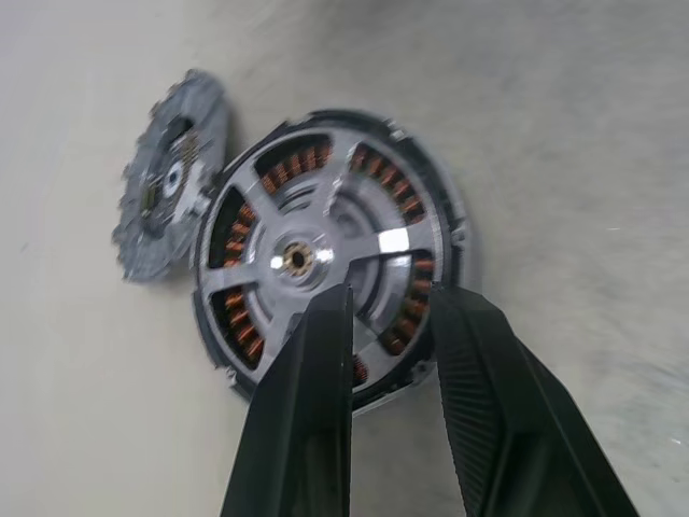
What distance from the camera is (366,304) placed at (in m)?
0.117

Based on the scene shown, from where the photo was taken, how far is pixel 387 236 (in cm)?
11.4

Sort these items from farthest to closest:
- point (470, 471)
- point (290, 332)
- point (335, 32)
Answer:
1. point (335, 32)
2. point (290, 332)
3. point (470, 471)

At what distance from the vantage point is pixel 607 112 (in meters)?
0.111

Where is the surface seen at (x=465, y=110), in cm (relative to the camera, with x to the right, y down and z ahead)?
(3.6, -4.6, 12.8)

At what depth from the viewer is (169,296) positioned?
17.6 centimetres

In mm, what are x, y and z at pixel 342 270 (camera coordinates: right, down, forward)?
(-1, 3, 116)

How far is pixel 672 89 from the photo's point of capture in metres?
0.105

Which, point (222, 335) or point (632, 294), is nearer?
point (632, 294)

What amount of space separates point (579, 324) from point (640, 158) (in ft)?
0.148

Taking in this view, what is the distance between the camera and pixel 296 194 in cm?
13.0

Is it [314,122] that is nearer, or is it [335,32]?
[314,122]

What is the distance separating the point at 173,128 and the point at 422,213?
0.123 metres

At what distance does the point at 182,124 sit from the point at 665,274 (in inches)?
6.89

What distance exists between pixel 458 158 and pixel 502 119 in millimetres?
17

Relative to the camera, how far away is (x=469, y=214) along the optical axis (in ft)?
0.410

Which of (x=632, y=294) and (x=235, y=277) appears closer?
(x=632, y=294)

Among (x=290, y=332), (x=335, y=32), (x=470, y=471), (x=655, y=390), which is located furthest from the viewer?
(x=335, y=32)

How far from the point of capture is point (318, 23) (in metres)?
0.159

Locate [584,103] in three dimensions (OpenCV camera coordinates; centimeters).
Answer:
(6.4, -4.2, 11.4)

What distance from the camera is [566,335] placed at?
0.110 m

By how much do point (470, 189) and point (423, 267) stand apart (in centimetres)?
3.2

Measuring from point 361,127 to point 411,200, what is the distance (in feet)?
0.085
